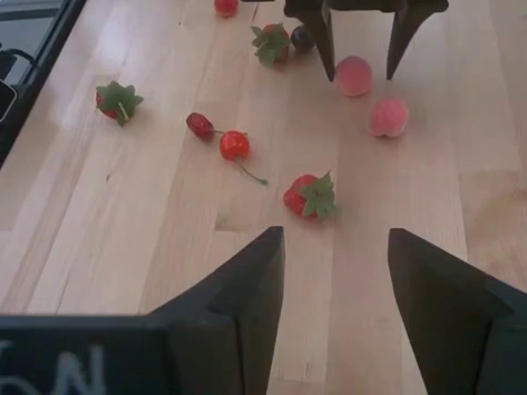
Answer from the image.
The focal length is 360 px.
Q1. Would the left-right distance between the pink fruit at x=389, y=115 and the green-topped strawberry at x=117, y=99 start shrinking if the pink fruit at x=389, y=115 rolled toward the left of the picture?
A1. yes

Q2. Hauling the green-topped strawberry at x=117, y=99 over to the pink fruit at x=389, y=115, which side of the green-topped strawberry at x=117, y=99 is the leading side, left or right?
A2. right

